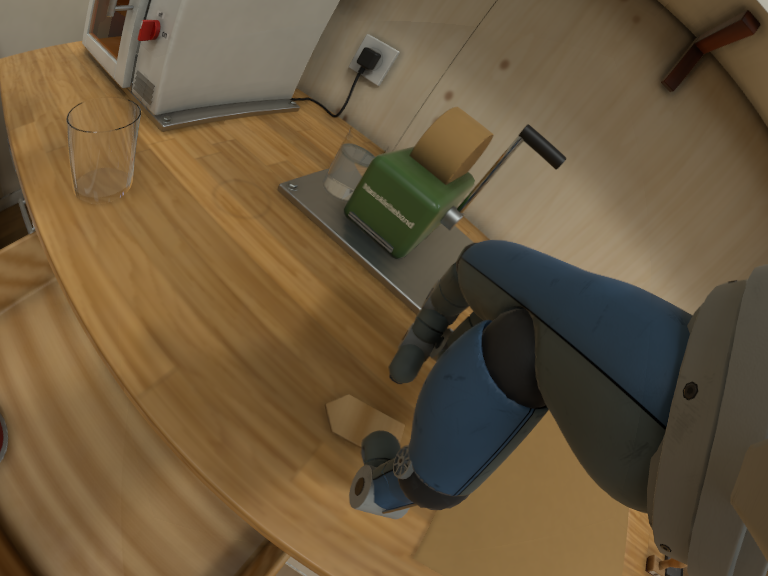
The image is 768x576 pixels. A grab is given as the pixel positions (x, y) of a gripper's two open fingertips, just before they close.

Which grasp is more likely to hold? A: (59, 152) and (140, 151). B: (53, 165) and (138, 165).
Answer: A

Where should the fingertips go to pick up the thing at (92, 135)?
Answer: [[59, 156], [140, 152]]

